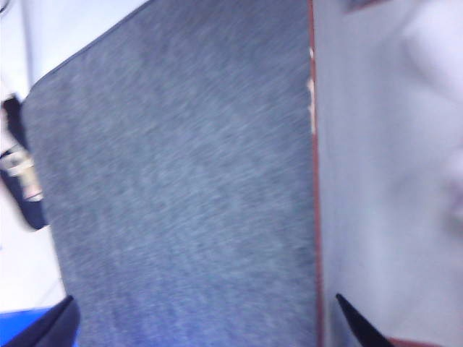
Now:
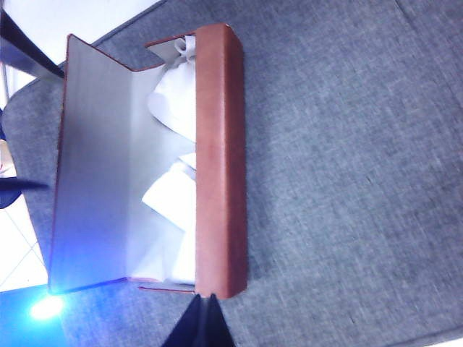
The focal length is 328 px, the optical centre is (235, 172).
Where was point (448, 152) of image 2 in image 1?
out of view
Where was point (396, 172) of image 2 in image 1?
out of view
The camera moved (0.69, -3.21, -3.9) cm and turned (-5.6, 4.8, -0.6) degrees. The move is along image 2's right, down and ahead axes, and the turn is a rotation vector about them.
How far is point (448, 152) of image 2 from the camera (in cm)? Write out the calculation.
Match in image 1: out of view, so can't triangulate
Depth by eye ≈ 17.8 cm
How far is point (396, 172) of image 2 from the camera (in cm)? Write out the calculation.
Match in image 1: out of view, so can't triangulate
Depth by eye ≈ 18.6 cm
